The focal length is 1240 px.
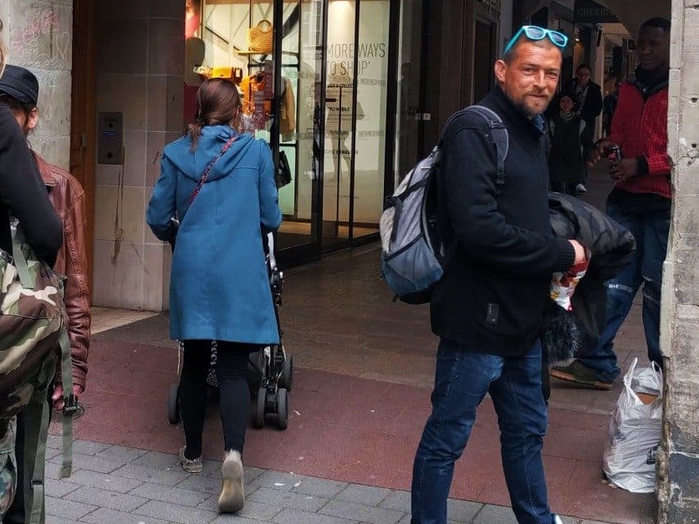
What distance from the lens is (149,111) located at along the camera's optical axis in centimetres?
867

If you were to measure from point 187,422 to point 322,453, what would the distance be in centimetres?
75

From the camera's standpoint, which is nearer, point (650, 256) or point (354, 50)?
point (650, 256)

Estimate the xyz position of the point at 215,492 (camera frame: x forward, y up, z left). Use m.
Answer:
(5.26, -0.96, 0.57)

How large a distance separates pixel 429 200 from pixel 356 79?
8956mm

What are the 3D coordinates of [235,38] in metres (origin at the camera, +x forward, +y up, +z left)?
(10.19, 1.85, 0.94)

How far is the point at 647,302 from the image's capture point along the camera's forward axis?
20.8 feet

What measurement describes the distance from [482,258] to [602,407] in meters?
3.05

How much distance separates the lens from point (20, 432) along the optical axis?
3.35 metres

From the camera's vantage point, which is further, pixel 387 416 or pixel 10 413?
pixel 387 416

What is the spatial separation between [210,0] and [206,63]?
51 cm

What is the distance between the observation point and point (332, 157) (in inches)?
495

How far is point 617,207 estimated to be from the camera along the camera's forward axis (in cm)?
699

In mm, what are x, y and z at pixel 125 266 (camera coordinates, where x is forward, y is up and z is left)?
(8819, -34, 1606)

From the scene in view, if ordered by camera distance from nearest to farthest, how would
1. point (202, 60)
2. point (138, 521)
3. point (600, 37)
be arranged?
point (138, 521), point (202, 60), point (600, 37)

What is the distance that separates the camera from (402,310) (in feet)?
31.3

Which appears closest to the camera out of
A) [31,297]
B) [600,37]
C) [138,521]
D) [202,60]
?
[31,297]

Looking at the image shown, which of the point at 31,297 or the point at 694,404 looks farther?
the point at 694,404

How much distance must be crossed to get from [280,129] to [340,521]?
6486mm

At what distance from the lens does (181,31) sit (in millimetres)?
8751

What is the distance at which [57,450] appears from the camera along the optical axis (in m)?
5.57

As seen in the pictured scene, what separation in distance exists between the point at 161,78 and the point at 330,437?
355 cm

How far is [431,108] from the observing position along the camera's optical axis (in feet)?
50.0
